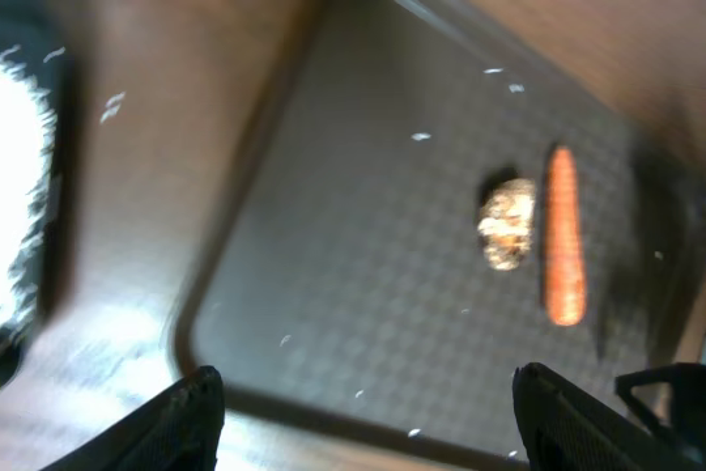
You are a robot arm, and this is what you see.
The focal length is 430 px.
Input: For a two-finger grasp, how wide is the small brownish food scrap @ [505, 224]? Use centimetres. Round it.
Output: 4 cm.
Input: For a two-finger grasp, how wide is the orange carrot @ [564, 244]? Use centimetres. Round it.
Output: 3 cm.
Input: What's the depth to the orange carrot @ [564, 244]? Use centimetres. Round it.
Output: 32 cm.
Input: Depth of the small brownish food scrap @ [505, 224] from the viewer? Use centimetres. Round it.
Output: 31 cm.
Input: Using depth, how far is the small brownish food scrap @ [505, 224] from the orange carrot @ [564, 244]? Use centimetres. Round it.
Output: 5 cm.
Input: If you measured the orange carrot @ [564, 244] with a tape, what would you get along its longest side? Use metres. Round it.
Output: 0.14 m.
